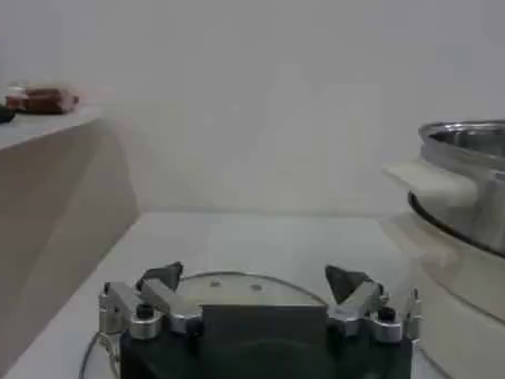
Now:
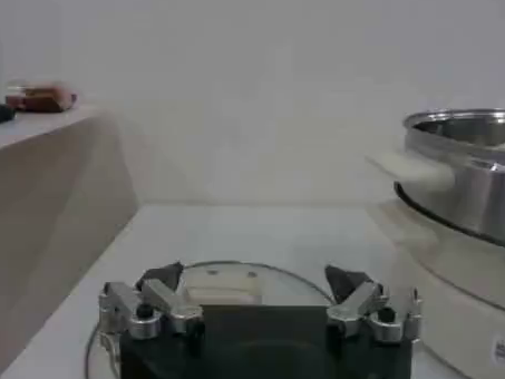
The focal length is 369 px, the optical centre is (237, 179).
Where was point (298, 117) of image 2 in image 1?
[304, 124]
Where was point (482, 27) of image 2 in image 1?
[495, 35]
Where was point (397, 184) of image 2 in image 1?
[411, 196]
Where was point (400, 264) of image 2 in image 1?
[412, 280]
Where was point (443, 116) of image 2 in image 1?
[460, 126]
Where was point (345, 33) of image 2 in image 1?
[354, 40]
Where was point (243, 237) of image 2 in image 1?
[247, 247]
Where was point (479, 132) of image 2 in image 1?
[499, 143]
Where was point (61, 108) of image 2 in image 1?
[62, 110]
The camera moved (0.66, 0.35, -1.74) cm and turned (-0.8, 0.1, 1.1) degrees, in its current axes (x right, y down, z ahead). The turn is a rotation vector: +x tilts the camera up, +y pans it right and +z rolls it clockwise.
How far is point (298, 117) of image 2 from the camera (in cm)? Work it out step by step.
Match in image 1: (304, 124)
Lens distortion: small
Corrected for the turn = (304, 124) rotated by (0.8, -0.1, -1.1) degrees = (302, 117)
Parallax in x = 302 − 298 = 4 px, too small to triangulate
Estimated depth ≈ 69.9 cm
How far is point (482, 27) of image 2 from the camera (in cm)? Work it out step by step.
Match in image 1: (495, 35)
Lens distortion: small
Corrected for the turn = (495, 35) rotated by (0.8, -0.1, -1.1) degrees = (493, 24)
Parallax in x = 493 − 482 = 11 px
Pixels from centre = 493 − 237 = 256 px
Depth = (focal length × move right − pixels from centre × move ahead) ÷ parallax = (369 × 0.66 − 256 × (-1.74)) ÷ 11 = (243.54 − (-445.44)) ÷ 11 = 688.98 ÷ 11 = 62.6 cm
